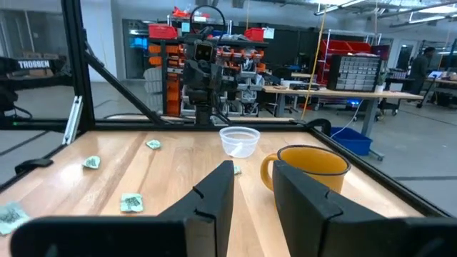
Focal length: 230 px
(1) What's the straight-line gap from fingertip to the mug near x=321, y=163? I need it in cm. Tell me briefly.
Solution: The separation between the fingertips and the mug near x=321, y=163 measures 34 centimeters.
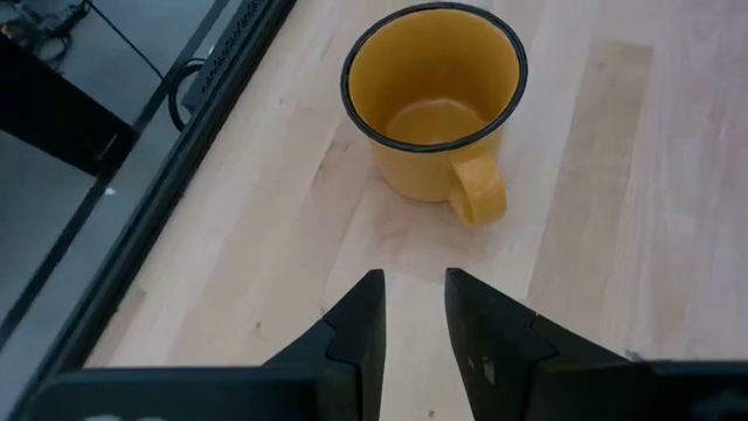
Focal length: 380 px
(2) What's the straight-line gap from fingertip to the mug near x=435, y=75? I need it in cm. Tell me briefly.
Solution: The separation between the fingertips and the mug near x=435, y=75 measures 23 centimeters.
